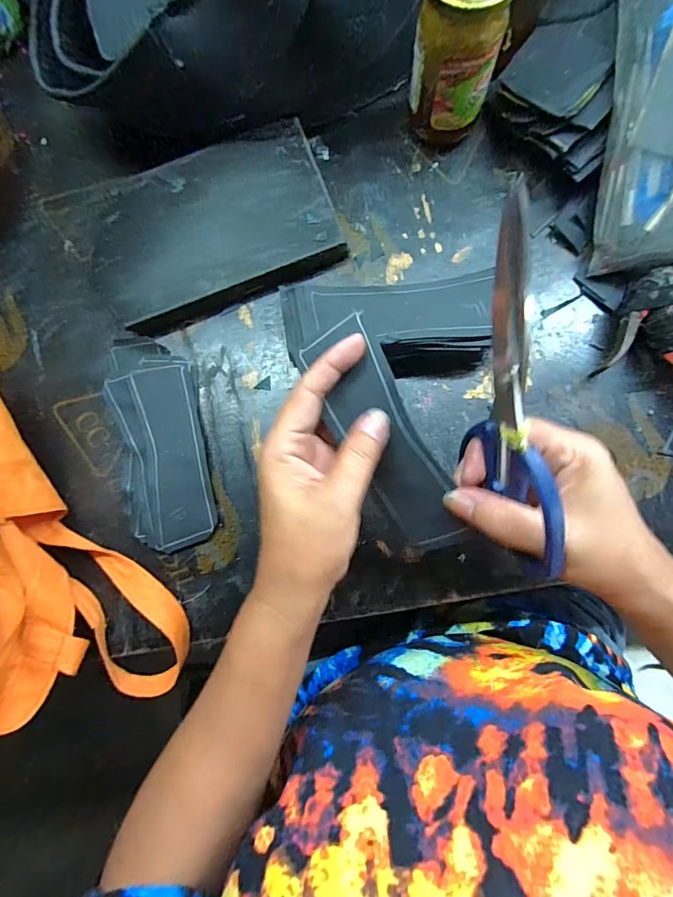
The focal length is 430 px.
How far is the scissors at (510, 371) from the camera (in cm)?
21.6
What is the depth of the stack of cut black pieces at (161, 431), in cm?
35.3
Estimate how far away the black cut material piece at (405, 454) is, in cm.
26.0
